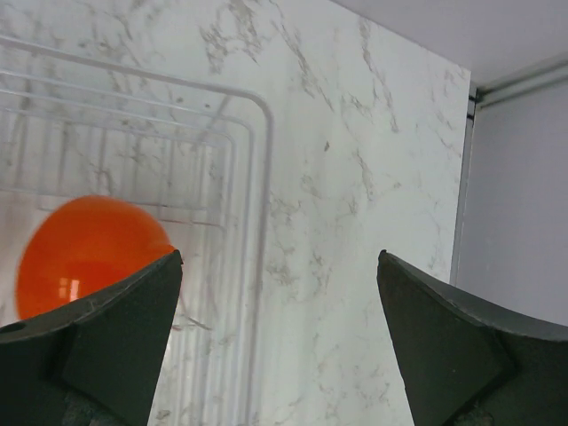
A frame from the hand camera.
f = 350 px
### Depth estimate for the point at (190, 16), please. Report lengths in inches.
Approximately 13.6 inches

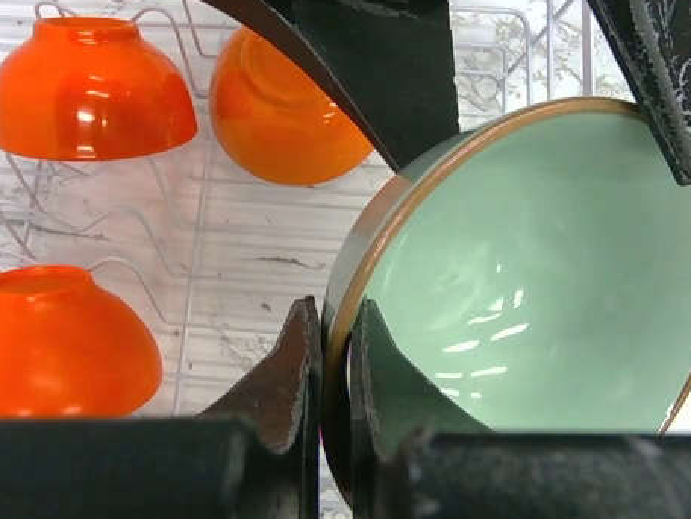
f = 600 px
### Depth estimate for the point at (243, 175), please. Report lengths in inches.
Approximately 15.7 inches

